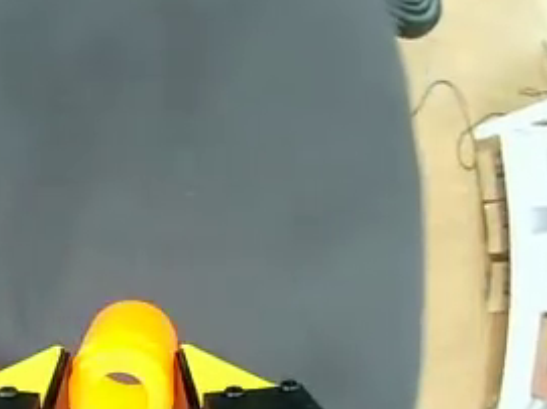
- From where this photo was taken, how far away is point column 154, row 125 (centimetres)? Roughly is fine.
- Roughly 25 cm
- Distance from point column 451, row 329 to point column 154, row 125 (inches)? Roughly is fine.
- Roughly 53 in
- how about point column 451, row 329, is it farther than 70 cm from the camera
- Yes
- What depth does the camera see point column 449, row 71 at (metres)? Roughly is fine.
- Roughly 1.41 m
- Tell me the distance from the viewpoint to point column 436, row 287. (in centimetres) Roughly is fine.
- Roughly 128 cm
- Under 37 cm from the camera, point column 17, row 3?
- Yes
